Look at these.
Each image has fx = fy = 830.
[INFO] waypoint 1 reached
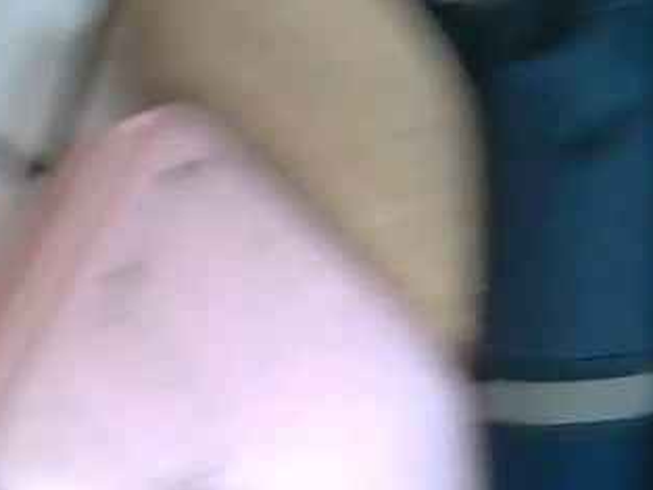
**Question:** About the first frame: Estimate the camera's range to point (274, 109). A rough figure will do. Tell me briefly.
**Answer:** Around 188 millimetres.

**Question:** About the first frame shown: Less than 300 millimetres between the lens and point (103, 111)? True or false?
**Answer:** True

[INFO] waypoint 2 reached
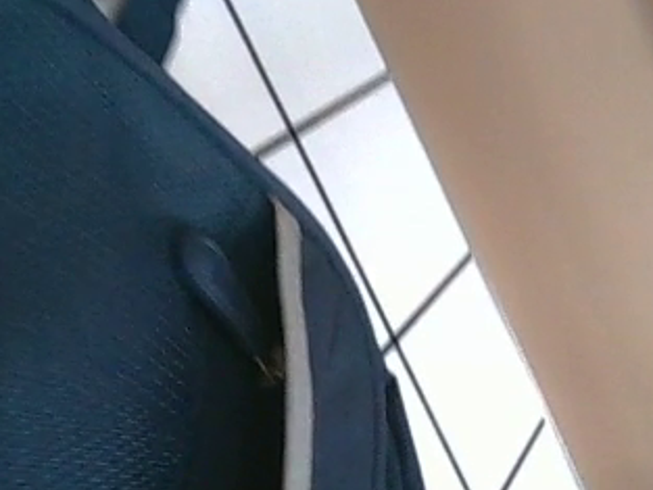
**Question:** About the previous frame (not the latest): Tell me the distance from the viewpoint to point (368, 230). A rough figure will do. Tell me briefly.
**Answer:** Looks like 205 millimetres.

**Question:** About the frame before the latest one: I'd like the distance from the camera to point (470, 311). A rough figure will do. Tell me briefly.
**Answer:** I'd estimate 229 millimetres.

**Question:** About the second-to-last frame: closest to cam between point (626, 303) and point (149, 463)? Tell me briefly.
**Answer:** Point (149, 463) is closest.

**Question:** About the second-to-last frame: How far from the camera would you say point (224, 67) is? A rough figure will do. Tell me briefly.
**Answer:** About 182 millimetres from the camera.

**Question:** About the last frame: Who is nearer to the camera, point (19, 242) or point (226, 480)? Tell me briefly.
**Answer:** I'd say point (19, 242).

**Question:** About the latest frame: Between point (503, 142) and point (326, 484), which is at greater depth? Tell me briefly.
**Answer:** Point (503, 142).

